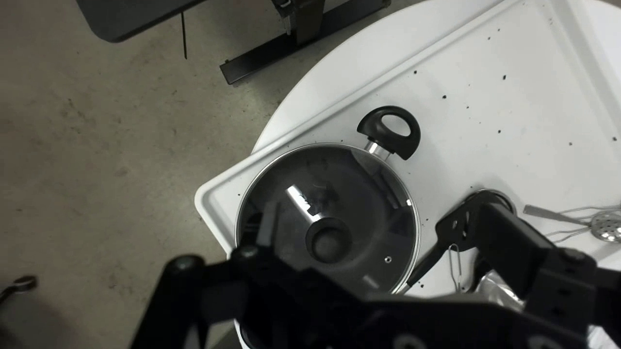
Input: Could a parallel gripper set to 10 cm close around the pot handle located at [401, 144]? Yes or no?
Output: Yes.
